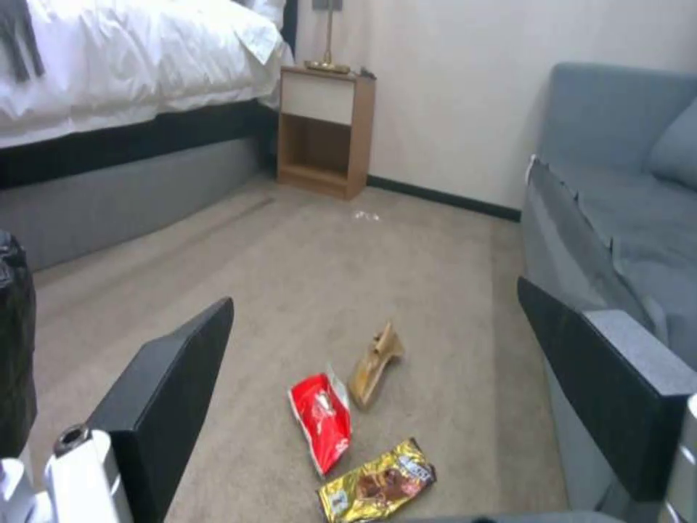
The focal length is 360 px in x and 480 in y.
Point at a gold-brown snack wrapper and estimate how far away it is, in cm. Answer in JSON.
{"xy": [376, 489], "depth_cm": 55.3}
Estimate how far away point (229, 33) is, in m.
1.400
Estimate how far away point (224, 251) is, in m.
1.166
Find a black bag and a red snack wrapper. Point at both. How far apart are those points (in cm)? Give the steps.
Black bag: pixel (18, 298), depth ≈ 41.2 cm
Red snack wrapper: pixel (318, 398), depth ≈ 63.9 cm
Gap in the image plane ≈ 36.3 cm
Depth gap = 63.9 - 41.2 = 22.7 cm
Distance = sqrt(gap in the image plane^2 + depth gap^2) = sqrt(36.3^2 + 22.7^2) = 42.8 cm
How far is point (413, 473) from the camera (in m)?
0.584
